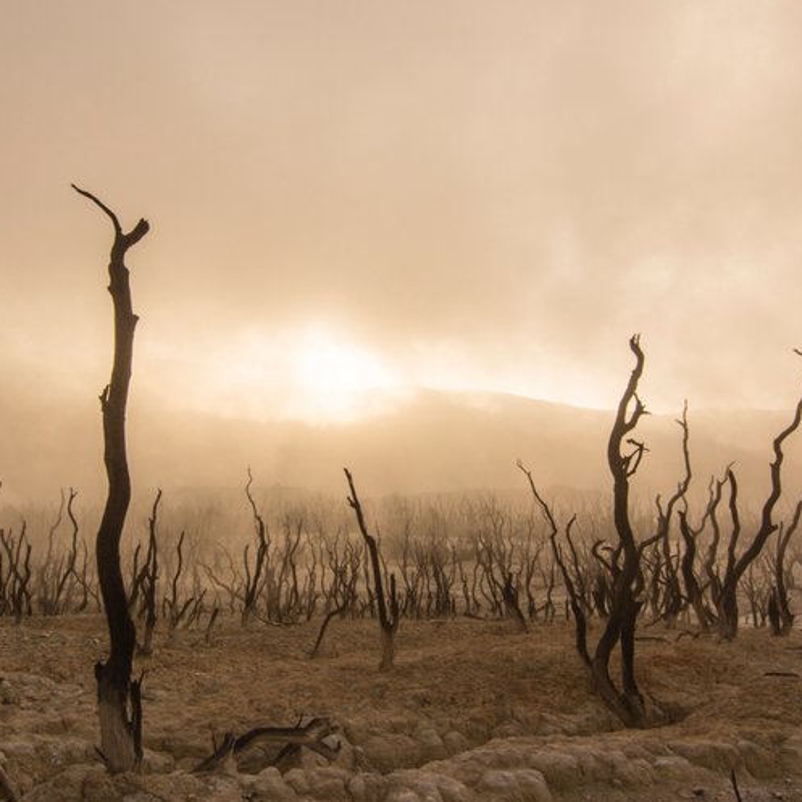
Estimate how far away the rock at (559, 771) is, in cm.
556.6
